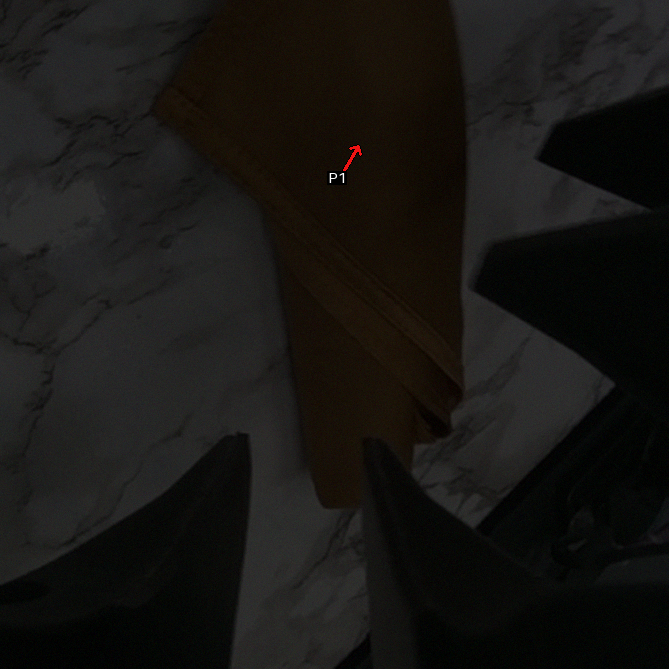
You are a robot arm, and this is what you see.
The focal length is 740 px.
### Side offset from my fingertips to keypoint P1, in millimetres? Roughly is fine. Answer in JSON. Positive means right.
{"right_mm": 13}

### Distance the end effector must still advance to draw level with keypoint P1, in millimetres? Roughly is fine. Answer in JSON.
{"value_mm": 95}

